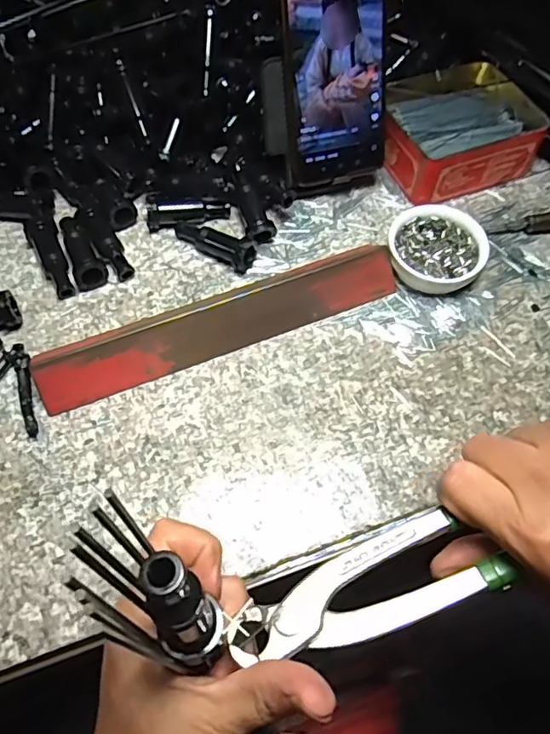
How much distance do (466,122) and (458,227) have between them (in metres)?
0.121

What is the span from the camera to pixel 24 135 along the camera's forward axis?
0.456 m

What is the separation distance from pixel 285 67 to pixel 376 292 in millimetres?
176

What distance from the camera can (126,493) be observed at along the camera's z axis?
13.50 inches

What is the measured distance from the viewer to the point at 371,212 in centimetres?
47.1

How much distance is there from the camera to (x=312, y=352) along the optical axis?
1.310ft

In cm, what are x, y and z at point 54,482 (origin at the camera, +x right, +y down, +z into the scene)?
(-13.6, 7.1, 34.7)

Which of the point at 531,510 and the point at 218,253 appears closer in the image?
the point at 531,510

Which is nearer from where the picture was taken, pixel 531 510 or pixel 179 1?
pixel 531 510

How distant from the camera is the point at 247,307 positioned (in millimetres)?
399

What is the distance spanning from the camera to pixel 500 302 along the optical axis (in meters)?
0.426

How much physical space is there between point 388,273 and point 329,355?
0.266ft

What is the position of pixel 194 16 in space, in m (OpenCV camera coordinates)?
(-0.064, -0.279, 0.448)

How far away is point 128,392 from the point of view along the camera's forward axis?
379mm

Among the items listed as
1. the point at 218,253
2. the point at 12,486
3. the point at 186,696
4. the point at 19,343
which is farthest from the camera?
the point at 218,253

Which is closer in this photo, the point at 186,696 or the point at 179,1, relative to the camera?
the point at 186,696

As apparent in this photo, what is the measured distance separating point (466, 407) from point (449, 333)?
0.196ft

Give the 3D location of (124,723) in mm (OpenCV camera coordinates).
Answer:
(-56, 134, 211)

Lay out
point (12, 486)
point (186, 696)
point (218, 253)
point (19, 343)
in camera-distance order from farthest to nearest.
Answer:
point (218, 253), point (19, 343), point (12, 486), point (186, 696)

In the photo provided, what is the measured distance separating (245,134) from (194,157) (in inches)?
1.91

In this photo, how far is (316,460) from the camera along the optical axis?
1.176ft

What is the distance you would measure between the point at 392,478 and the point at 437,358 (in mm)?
98

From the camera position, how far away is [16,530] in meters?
0.332
